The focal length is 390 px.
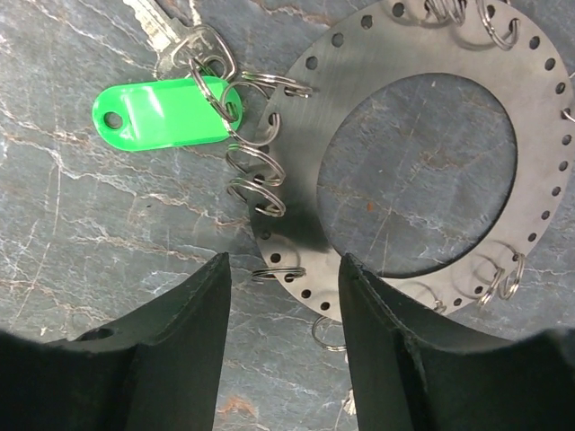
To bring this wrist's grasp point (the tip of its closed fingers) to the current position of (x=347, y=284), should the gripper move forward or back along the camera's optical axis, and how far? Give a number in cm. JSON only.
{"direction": "back", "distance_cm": 2.2}

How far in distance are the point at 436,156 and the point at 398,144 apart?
18mm

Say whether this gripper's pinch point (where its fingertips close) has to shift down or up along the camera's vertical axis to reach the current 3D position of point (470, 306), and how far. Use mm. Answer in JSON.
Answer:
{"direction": "down", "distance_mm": 27}

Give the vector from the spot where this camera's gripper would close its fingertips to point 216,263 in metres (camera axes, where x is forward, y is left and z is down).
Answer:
(-0.018, 0.023, -0.001)

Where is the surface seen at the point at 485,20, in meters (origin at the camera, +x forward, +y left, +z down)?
(0.137, -0.071, -0.070)

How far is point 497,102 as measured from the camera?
0.496 ft

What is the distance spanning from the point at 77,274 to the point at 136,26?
0.305ft

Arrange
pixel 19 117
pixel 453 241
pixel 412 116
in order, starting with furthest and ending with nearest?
1. pixel 453 241
2. pixel 412 116
3. pixel 19 117

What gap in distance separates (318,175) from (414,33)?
60mm

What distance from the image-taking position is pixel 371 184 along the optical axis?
0.155 metres

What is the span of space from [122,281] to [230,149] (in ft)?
0.224

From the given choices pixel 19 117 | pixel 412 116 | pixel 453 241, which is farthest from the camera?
pixel 453 241

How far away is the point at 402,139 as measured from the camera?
15.0cm

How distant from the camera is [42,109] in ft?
0.413

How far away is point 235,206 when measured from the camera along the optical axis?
0.149 meters

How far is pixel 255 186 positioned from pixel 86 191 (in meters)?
0.060

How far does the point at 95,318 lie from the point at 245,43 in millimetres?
121

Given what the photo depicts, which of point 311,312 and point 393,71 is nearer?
point 393,71

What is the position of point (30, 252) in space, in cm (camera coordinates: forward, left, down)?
(14.3, 9.5, 1.4)

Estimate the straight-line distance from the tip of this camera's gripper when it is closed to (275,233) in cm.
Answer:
1.2

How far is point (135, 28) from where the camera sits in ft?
0.399

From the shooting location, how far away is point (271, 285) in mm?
165

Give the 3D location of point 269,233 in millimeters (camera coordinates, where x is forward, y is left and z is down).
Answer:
(155, 7, 7)

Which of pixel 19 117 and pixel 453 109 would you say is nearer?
pixel 19 117

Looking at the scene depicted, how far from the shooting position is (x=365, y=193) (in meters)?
0.156

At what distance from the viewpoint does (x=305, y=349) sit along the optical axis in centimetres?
18.1

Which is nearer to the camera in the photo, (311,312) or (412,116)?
(412,116)
